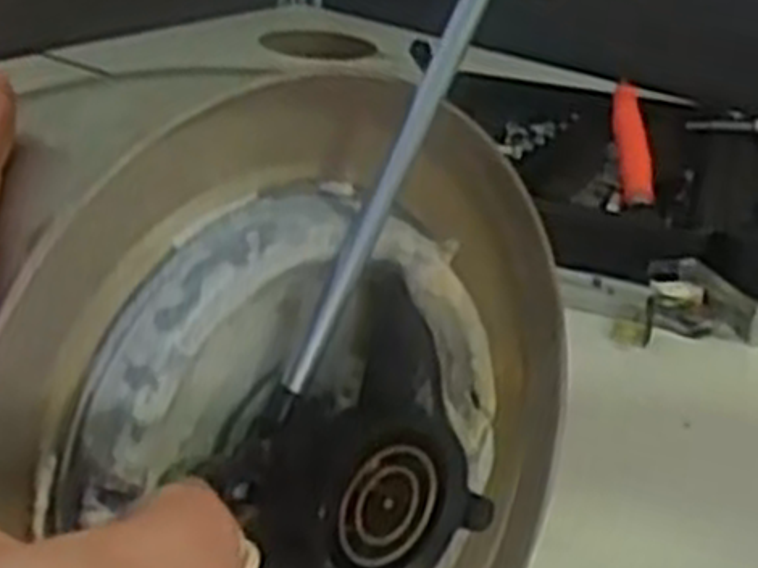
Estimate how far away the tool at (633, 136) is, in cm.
65.6
